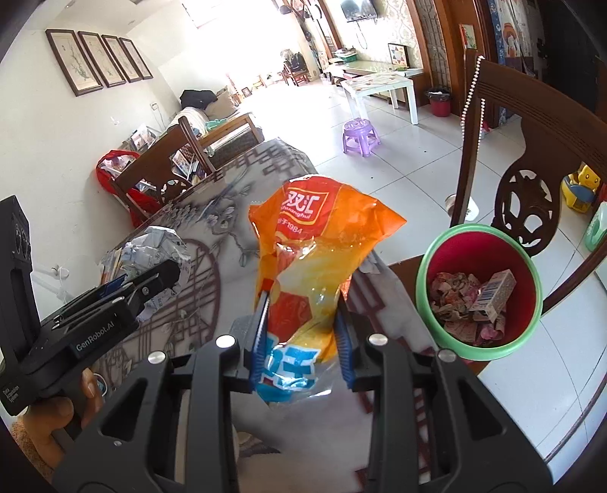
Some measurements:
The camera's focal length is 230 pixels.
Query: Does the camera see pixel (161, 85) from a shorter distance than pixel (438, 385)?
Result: nope
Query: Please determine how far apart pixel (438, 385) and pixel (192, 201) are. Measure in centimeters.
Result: 70.8
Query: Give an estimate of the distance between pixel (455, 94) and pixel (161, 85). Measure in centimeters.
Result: 355.8
